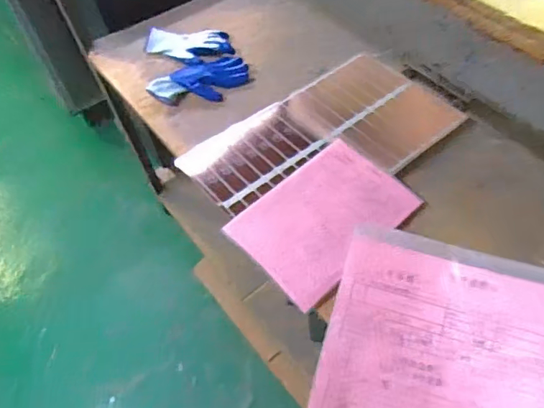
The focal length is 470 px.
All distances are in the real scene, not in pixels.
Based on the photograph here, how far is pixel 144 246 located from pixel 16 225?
569mm

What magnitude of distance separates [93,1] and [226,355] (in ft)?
3.522

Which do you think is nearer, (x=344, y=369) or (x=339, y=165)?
(x=344, y=369)

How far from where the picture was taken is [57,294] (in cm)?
170.1

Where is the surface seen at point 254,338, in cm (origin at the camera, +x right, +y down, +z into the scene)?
(-5.3, 42.7, 149.5)

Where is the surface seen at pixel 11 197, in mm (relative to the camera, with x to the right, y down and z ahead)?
(-1068, -25, 2018)

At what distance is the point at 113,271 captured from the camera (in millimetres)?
1726

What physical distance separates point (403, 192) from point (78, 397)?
1199 mm

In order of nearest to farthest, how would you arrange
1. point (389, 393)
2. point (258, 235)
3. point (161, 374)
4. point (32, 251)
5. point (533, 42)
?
point (533, 42) < point (389, 393) < point (258, 235) < point (161, 374) < point (32, 251)

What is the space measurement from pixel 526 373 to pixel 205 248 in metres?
1.343

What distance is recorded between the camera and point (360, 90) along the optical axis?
1037 mm

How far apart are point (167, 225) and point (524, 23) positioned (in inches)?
65.50

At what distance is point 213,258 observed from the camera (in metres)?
1.593

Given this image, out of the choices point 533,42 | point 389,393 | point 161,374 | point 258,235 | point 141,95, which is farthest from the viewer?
point 161,374

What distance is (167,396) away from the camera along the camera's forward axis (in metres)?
1.445

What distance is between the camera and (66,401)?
57.77 inches

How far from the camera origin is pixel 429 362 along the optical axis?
37.0 cm

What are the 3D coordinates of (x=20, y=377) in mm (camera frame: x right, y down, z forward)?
(-781, 541, 1528)

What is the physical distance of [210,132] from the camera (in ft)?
3.313

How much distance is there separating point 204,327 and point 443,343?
125.7cm

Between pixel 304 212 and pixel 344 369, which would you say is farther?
pixel 304 212

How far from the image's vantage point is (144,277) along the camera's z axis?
170.2 cm

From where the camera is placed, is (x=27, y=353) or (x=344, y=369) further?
(x=27, y=353)
